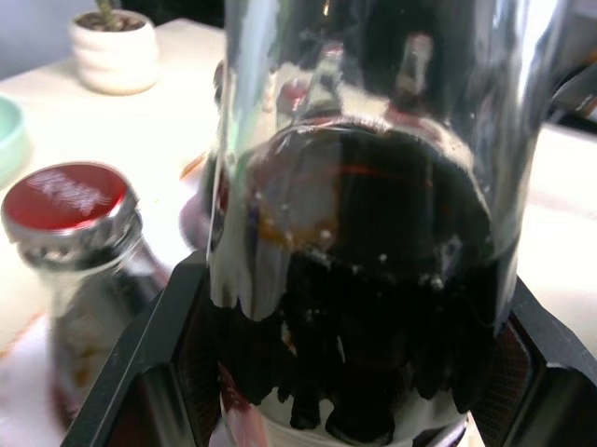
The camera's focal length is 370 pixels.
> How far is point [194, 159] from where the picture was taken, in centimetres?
Approximately 41.3 centimetres.
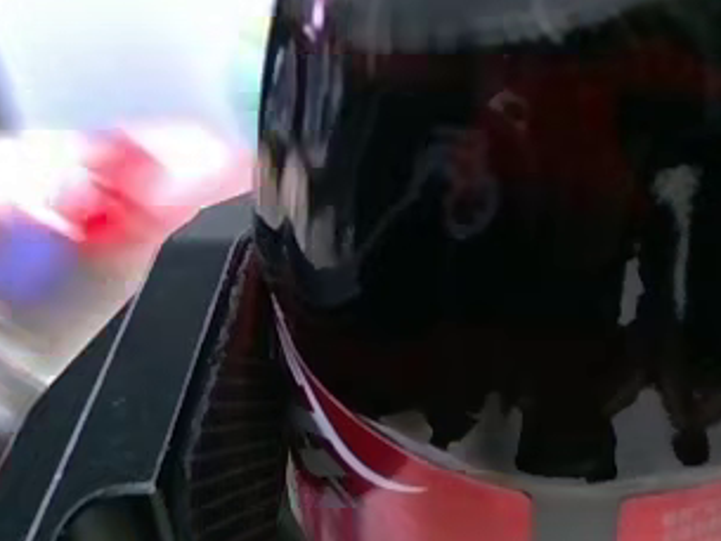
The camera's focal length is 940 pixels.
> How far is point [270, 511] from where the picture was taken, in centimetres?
Approximately 7.8 centimetres.
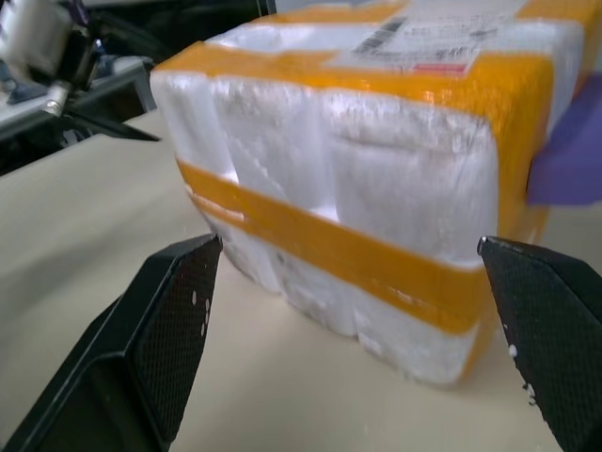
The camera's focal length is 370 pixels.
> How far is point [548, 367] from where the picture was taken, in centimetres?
Approximately 7.2 centimetres.
